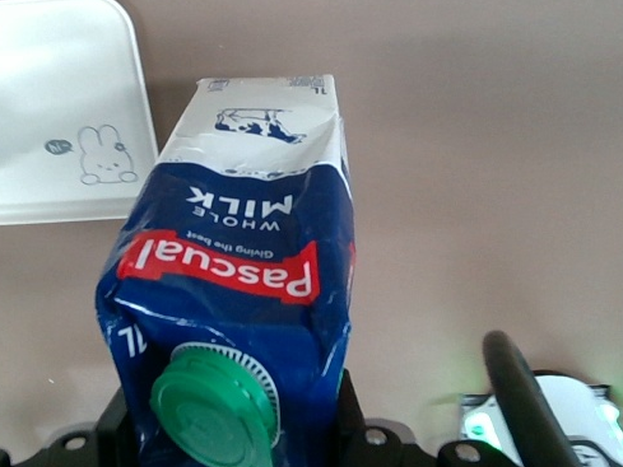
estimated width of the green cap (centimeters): 3.1
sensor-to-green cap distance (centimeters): 11.1
